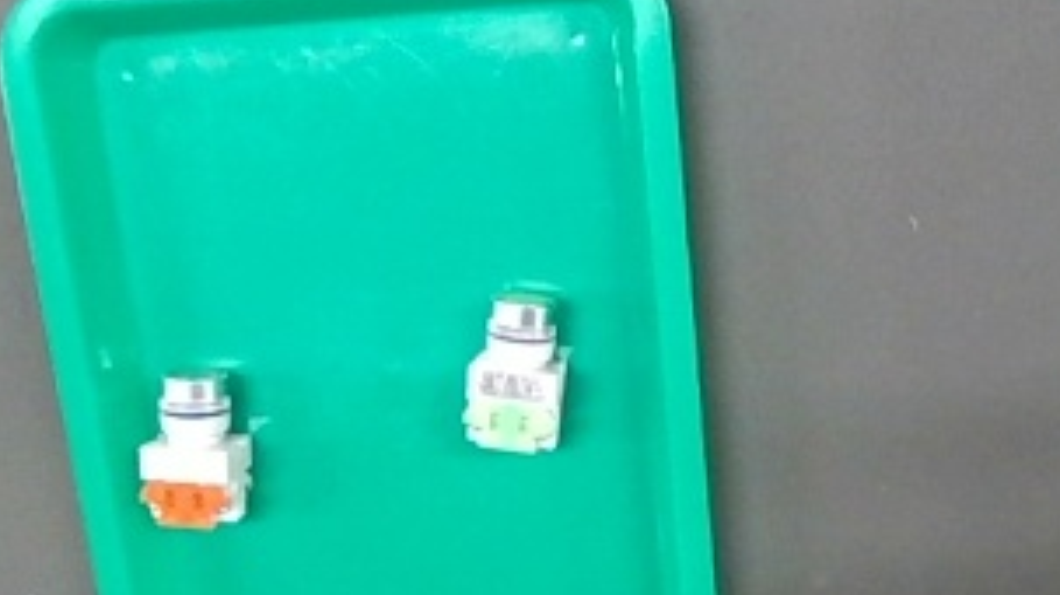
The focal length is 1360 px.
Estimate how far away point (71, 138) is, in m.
0.547
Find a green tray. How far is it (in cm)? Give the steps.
Location: (288, 166)
Edges: (56, 377), (694, 326)
Span in the image = √((694 - 56)² + (377 - 326)²) = 640 px
Physical span ≈ 26.6 cm
Depth = focal length × physical span / span in the image = 1360 × 26.6 / 640 = 56.5 cm
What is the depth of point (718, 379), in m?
0.581
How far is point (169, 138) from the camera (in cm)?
56.1
